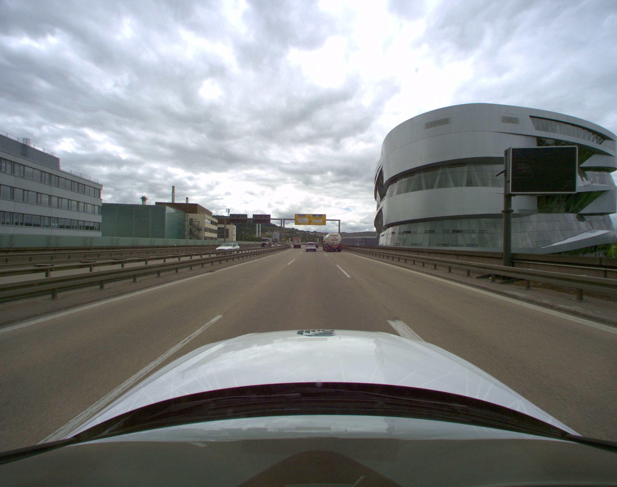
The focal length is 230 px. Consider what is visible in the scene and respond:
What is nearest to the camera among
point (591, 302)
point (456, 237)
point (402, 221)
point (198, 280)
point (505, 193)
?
point (591, 302)

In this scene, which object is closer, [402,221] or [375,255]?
[375,255]

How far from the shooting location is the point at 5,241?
54.3 feet

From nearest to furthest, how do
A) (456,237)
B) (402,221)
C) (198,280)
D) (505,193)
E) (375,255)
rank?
1. (505,193)
2. (198,280)
3. (375,255)
4. (456,237)
5. (402,221)

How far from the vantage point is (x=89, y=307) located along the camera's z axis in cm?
577

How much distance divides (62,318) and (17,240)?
2103 cm

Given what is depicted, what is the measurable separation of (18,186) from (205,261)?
4364 centimetres

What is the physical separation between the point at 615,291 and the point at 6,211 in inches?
2251

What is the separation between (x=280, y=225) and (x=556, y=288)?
5548 cm

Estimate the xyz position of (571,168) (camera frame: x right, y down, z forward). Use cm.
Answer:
(880, -249, 786)

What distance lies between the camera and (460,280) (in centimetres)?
863

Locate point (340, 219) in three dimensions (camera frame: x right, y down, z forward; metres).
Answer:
(7.30, -5.77, 60.42)

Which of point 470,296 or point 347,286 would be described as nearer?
point 470,296

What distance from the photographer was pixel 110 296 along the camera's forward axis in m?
6.78

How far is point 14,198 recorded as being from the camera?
34.1 metres

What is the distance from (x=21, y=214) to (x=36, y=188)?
4.92m

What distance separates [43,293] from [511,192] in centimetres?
1484

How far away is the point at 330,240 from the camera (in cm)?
3820

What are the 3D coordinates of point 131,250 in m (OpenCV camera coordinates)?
(-20.81, 0.91, 26.44)

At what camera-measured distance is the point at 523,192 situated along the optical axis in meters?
8.00

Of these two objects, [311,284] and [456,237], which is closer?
[311,284]

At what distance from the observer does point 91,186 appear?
49094mm

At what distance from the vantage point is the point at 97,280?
22.9ft
